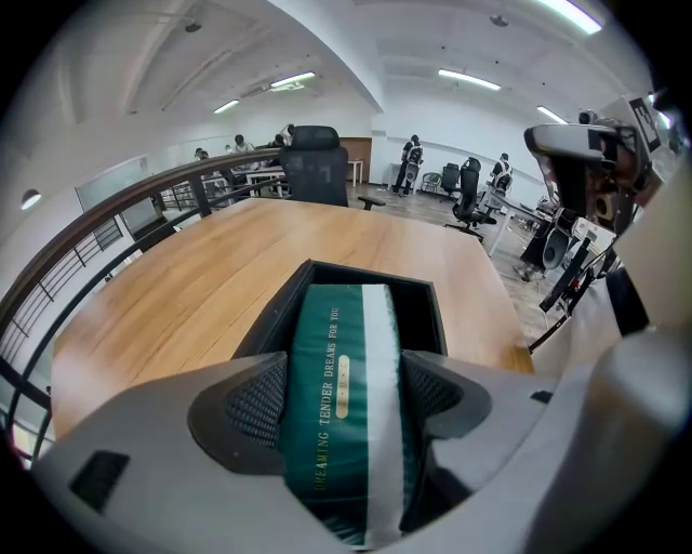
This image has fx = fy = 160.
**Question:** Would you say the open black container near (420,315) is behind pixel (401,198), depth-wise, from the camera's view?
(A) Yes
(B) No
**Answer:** B

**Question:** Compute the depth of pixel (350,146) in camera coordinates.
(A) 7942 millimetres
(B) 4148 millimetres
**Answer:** B

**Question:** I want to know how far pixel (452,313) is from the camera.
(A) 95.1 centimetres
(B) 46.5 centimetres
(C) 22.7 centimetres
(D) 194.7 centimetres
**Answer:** C

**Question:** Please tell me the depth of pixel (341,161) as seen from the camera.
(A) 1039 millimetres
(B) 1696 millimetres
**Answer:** A

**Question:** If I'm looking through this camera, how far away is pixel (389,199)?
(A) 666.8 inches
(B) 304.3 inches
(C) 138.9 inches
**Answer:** C

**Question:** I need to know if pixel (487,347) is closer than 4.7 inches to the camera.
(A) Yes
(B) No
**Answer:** B

